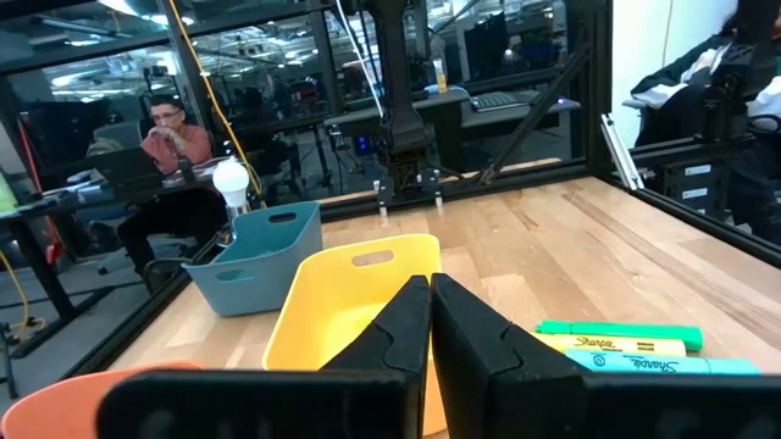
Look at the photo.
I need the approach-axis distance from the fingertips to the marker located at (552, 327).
about 0.197 m

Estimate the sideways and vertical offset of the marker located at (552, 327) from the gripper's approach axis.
right by 0.128 m / down by 0.148 m

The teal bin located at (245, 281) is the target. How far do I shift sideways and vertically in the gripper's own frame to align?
left by 0.185 m / down by 0.166 m

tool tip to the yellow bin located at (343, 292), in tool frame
left by 0.068 m / down by 0.168 m / forward by 0.292 m

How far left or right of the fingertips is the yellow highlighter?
right by 0.194 m

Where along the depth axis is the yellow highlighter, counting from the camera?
about 0.305 m

